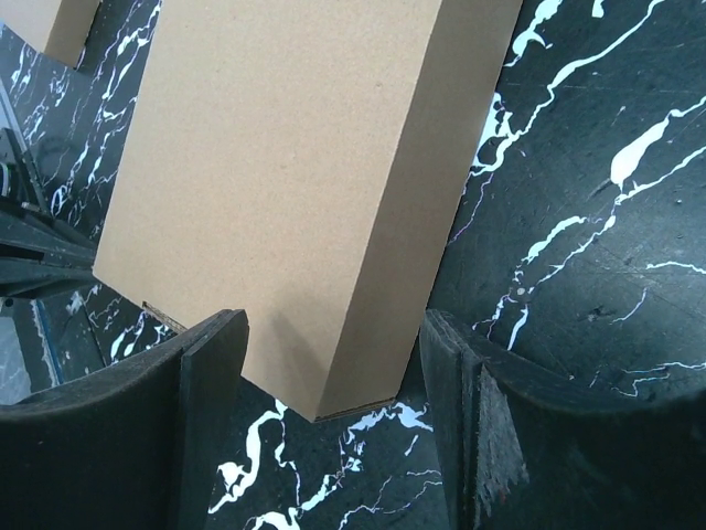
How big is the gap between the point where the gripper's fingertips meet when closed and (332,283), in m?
0.012

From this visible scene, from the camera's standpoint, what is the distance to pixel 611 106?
0.537 feet

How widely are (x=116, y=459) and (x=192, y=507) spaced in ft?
0.138

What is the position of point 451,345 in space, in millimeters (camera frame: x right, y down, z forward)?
(25, 19, 111)

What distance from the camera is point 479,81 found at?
17.7 cm

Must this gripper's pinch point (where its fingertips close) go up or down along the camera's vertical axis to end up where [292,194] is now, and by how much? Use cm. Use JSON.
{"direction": "up", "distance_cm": 4.5}

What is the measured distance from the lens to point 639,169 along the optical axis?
157 mm

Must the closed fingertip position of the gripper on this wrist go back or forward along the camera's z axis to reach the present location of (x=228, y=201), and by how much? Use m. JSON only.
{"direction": "forward", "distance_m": 0.039}

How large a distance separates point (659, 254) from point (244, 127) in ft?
0.554

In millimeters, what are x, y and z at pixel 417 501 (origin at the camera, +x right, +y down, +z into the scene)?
(28, 103, 190)

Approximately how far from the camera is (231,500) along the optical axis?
25.4 cm

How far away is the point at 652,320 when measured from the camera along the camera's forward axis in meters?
0.150

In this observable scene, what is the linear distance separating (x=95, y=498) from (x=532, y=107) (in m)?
0.192

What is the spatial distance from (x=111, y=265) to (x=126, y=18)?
29.1 cm

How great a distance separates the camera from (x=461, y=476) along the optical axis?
0.336 feet

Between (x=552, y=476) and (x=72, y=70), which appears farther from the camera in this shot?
(x=72, y=70)

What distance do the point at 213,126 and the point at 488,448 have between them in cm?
17.9

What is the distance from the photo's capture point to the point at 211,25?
21.0 centimetres

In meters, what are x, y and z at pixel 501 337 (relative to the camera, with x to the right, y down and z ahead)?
(0.061, 0.028, 0.178)

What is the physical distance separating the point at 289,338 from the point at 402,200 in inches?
2.57

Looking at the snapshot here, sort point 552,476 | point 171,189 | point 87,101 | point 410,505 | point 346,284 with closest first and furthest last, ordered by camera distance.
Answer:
point 552,476 → point 346,284 → point 410,505 → point 171,189 → point 87,101

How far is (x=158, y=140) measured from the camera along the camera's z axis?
0.741ft

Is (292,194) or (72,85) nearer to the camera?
(292,194)

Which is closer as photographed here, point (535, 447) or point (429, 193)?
point (535, 447)

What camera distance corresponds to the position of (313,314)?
0.156 m

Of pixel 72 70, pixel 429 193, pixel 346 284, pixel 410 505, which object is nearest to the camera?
pixel 346 284

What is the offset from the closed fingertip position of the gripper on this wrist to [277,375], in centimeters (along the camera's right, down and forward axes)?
(-2.1, 2.3, 1.3)
